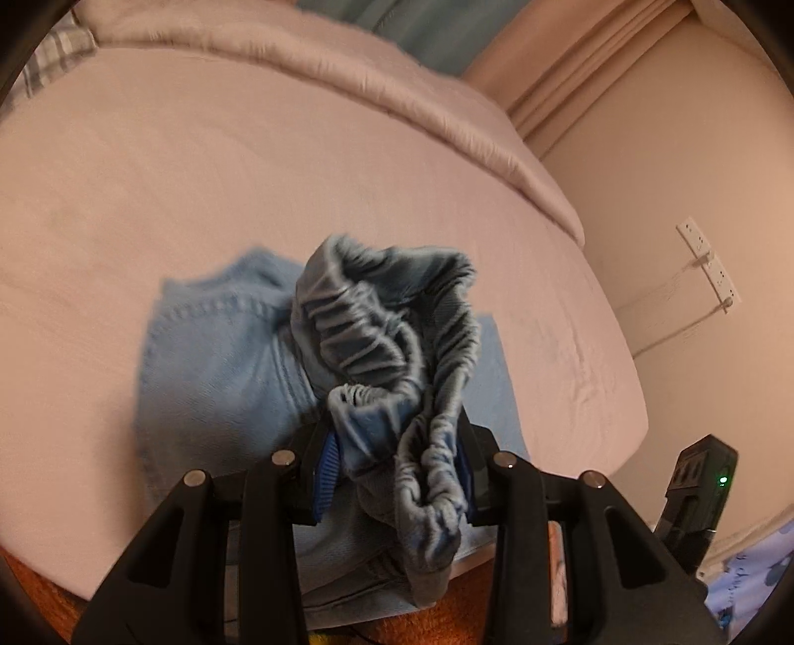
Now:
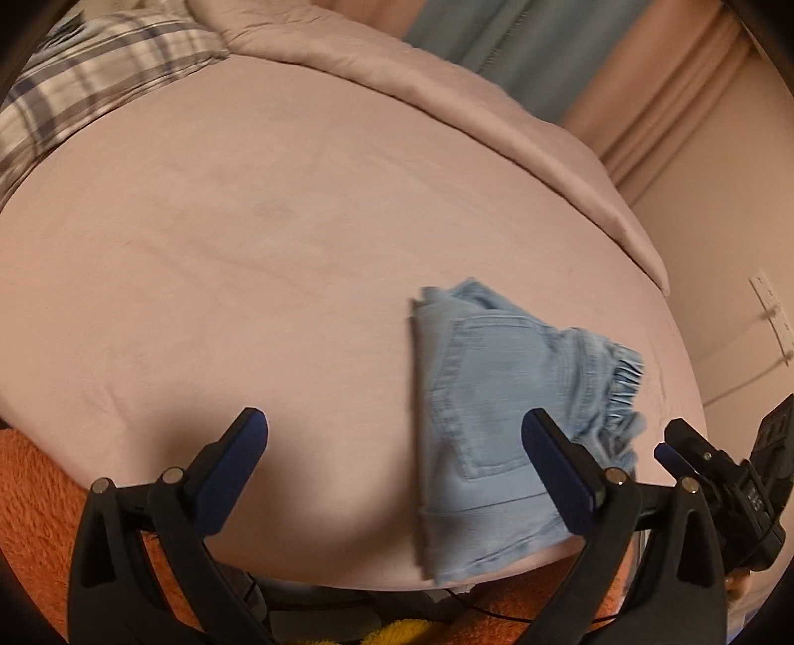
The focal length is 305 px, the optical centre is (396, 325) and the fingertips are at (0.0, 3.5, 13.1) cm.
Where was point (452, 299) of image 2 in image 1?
[183, 290]
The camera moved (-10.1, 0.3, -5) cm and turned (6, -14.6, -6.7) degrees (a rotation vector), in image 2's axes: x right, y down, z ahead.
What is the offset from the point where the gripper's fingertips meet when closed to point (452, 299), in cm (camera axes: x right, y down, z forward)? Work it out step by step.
Same point in image 1: (183, 290)
Lens distortion: too large to triangulate
Depth ≈ 21.0 cm
Right of the camera = (x - centre x) × depth / focal length = (452 - 396) × 21.0 / 305 = 3.9 cm
Down from the camera = (y - centre y) × depth / focal length = (299 - 325) × 21.0 / 305 = -1.8 cm
From the fingertips = (right, down, depth) - fingertips = (3.9, -1.8, 21.0) - (0.0, 3.5, 13.1) = (3.9, -5.3, 7.9) cm
Is that point where the fingertips would close? no
